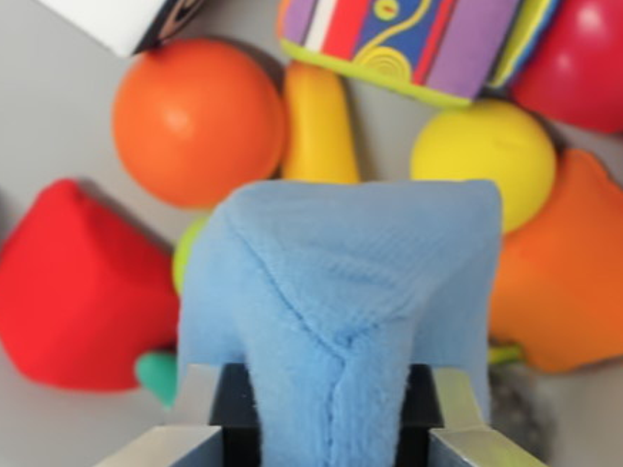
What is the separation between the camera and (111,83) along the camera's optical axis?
33.9 cm

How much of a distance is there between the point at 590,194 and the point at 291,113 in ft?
0.466

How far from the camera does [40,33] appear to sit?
0.332 meters

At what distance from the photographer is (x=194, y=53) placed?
0.940 feet

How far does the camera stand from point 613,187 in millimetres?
343

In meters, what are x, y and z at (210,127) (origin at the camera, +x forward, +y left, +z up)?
(0.282, 0.040, 0.042)

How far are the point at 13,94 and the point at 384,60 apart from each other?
186mm

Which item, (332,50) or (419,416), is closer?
(419,416)

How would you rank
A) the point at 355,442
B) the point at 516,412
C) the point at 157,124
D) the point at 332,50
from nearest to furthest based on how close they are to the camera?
the point at 355,442
the point at 332,50
the point at 157,124
the point at 516,412

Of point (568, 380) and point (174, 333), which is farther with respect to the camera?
point (568, 380)

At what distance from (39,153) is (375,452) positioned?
0.972ft

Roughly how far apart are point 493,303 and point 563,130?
8.9 centimetres

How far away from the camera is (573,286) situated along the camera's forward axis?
31.8 cm

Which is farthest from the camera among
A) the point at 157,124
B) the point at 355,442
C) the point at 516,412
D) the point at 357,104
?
the point at 516,412

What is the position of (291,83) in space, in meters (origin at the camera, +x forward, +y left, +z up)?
(0.312, 0.009, 0.066)

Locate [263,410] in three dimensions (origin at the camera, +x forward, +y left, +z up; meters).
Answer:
(0.104, 0.007, -0.025)

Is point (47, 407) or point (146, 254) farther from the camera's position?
point (47, 407)

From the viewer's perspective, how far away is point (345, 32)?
25.5cm

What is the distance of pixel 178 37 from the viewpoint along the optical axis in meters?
0.331

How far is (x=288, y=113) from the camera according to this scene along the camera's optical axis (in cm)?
31.1

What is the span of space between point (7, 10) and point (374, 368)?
29.5 centimetres

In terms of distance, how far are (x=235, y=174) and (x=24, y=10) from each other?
130 mm

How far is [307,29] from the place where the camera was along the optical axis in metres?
0.255
